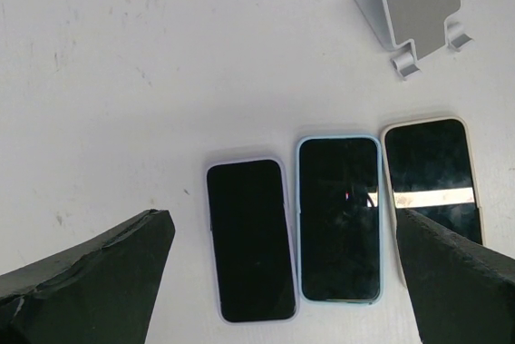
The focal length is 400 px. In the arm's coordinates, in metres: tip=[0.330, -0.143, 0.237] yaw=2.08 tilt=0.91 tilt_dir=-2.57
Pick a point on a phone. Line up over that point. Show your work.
Phone: pixel (337, 161)
Spot straight below the gripper: (304, 198)
Offset right in the image ≈ 0.030 m
Offset up in the image ≈ 0.034 m
Image right, in the arm's axes = (cos(yaw), sin(yaw)) = (cos(2.08), sin(2.08)) = (-0.487, 0.873)
Image up, in the arm's axes = (-sin(yaw), cos(yaw)) = (-0.873, -0.487)
Move = offset right × image right + offset up × image up = 0.030 × (-0.487, 0.873) + 0.034 × (-0.873, -0.487) = (-0.044, 0.010) m
New position = tip + move = (0.330, -0.143) + (-0.044, 0.010) = (0.286, -0.133) m
Distance to move = √((-0.044)² + 0.010²) = 0.045 m
Lined up before moving (within 0.02 m)? 0.045 ≥ 0.02, so no
